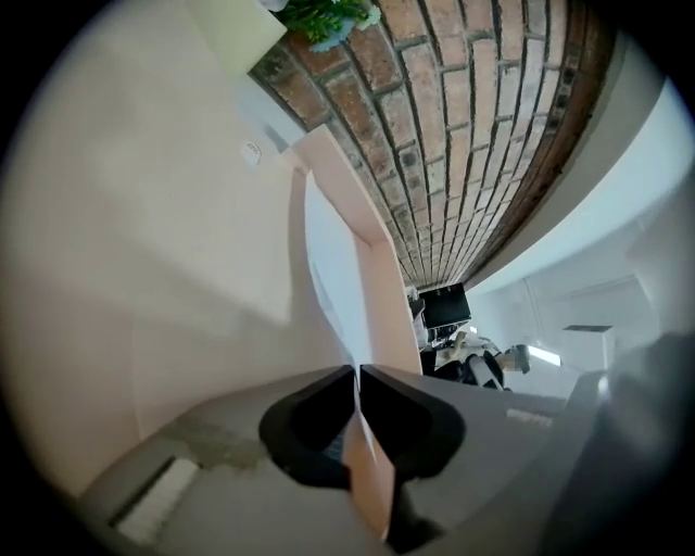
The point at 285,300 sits 0.111 meters from the camera.
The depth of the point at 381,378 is 0.085 meters.
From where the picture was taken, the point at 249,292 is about 0.088 meters away.
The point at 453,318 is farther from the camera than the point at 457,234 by 0.760 meters.
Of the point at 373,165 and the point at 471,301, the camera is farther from the point at 471,301.
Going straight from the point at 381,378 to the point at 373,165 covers 0.376 meters.
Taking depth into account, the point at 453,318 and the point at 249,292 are 1.726 meters apart.
